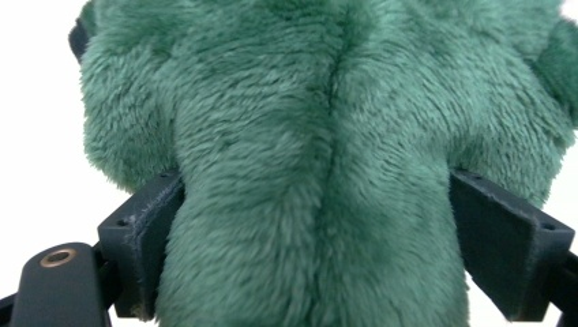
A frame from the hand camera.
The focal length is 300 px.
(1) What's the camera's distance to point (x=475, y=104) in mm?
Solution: 85 mm
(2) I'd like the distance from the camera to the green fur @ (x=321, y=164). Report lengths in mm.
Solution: 70 mm
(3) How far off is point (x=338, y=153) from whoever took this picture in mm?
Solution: 72 mm
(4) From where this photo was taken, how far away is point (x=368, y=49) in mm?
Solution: 79 mm
